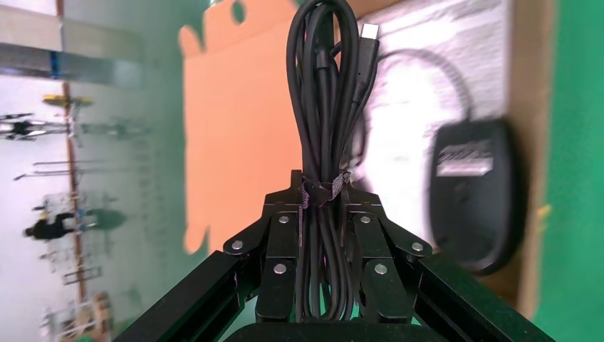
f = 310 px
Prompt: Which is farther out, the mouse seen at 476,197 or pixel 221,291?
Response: mouse seen at 476,197

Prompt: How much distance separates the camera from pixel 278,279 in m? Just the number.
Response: 0.090

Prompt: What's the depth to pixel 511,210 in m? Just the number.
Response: 0.178

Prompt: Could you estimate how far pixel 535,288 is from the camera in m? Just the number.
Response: 0.188

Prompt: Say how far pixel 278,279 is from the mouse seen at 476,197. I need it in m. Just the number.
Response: 0.151

